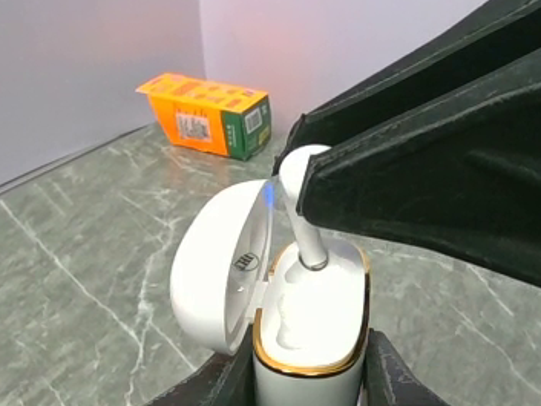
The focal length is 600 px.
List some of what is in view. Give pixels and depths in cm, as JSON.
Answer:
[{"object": "white charging case", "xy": [308, 388], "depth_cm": 10.9}, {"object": "open lid", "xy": [216, 275], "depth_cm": 11.3}]

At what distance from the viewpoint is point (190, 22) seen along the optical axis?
0.918m

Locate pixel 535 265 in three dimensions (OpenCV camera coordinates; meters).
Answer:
(0.061, 0.014, 0.132)

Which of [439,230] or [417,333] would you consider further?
[417,333]

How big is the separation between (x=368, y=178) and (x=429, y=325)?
437mm

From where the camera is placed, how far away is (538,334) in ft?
1.670

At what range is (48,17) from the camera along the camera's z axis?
0.758m

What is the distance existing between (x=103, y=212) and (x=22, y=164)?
0.161 m

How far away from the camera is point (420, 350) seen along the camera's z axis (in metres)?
0.500

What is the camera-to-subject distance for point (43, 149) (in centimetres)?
80.8

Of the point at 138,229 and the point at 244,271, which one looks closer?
the point at 244,271

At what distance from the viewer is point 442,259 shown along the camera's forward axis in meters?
0.608

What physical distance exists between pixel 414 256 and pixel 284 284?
0.508 metres

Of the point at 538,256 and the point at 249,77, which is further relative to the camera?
the point at 249,77

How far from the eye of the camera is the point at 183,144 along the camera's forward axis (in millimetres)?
834

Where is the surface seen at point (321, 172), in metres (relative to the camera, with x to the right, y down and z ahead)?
(0.010, -0.006, 0.123)

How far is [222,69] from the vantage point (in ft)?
3.110

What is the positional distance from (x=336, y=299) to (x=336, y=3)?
0.715 metres
